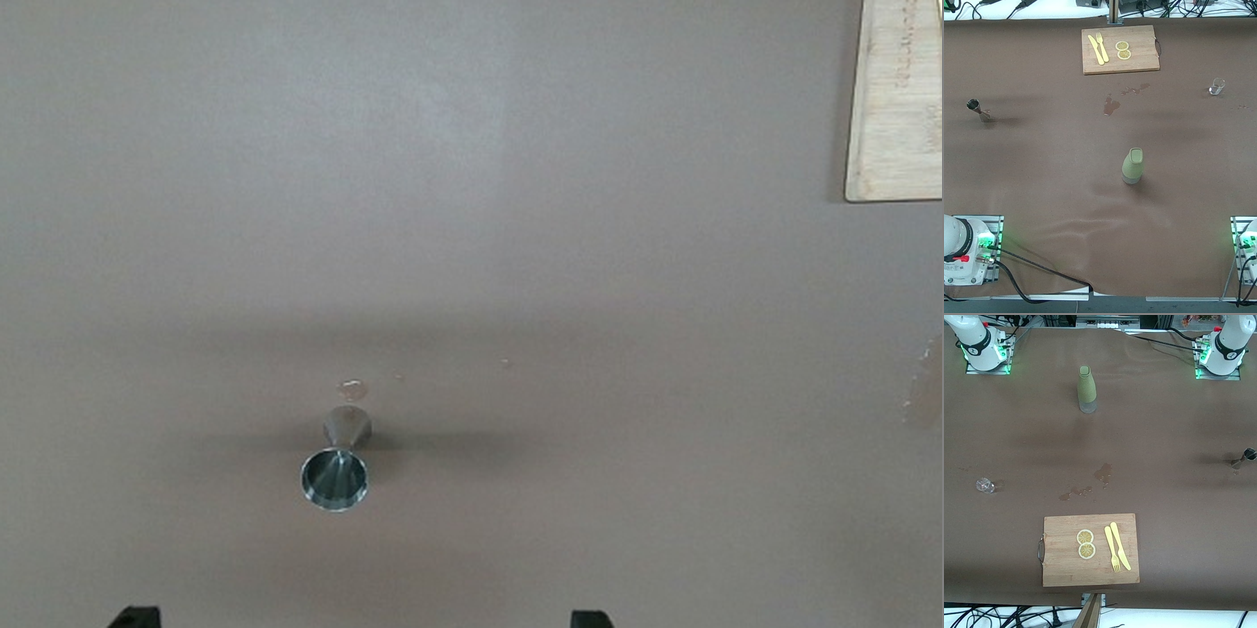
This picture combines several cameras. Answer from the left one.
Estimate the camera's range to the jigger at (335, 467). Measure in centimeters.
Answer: Roughly 50.2cm from the viewpoint.
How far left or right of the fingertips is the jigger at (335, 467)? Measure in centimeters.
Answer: 4.7cm to the left to line up with the jigger at (335, 467).
